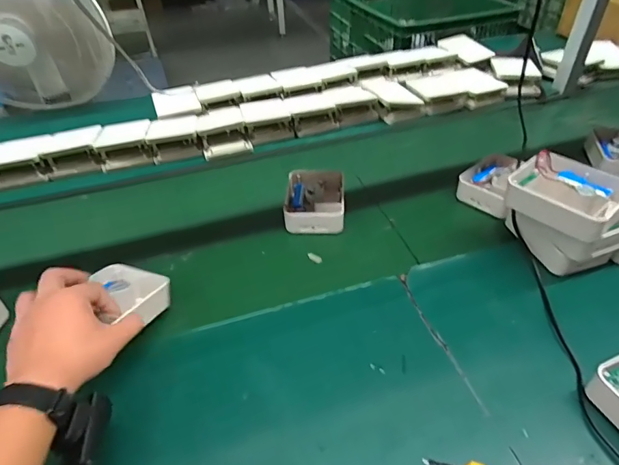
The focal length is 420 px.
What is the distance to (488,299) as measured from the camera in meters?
0.568

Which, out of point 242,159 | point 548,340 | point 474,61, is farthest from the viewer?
point 474,61

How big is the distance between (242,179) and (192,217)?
0.129 m

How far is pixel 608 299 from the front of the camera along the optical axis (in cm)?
55.3

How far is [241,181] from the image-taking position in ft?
2.896

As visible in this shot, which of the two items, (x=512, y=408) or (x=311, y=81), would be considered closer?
(x=512, y=408)

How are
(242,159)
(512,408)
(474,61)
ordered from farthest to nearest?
(474,61) → (242,159) → (512,408)

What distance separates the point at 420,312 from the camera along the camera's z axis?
55.8 cm

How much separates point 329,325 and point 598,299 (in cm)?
35.9

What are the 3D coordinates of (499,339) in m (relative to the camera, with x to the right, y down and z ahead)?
(0.238, 0.134, 0.526)

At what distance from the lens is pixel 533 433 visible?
44.2 centimetres

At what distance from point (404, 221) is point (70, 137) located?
71.9 cm

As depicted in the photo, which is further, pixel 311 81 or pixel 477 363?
pixel 311 81

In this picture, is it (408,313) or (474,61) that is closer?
(408,313)

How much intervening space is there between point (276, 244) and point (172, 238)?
0.279m

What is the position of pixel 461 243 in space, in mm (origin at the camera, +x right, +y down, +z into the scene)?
(267, 20, 738)

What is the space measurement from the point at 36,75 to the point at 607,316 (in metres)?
1.360

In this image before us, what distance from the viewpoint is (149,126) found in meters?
0.909

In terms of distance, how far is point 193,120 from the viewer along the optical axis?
3.048 ft

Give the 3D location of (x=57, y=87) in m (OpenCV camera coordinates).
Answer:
(-0.692, -0.396, 1.151)

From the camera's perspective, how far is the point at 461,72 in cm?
109.0

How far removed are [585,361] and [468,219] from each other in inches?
11.78

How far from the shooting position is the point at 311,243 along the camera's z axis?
26.87 inches
